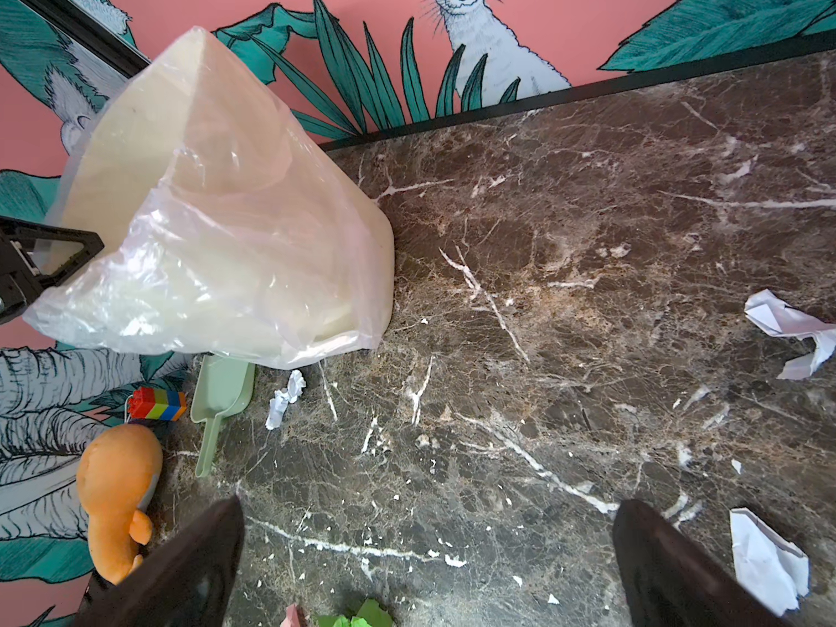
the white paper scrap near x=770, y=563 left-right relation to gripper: right
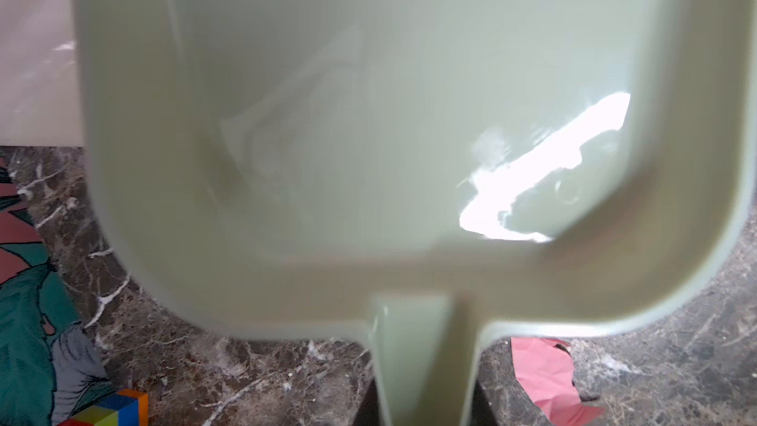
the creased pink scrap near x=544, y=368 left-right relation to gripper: right
